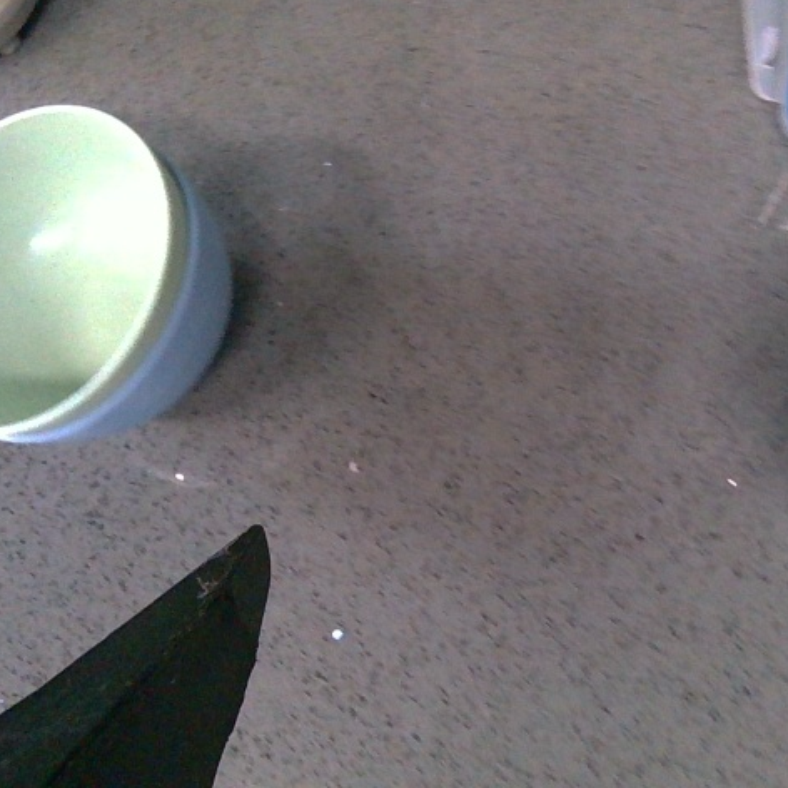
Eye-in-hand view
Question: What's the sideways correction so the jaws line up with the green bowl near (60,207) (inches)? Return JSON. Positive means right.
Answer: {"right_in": -7.8}

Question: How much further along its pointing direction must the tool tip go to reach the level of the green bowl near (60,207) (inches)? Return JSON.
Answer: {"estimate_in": 9.0}

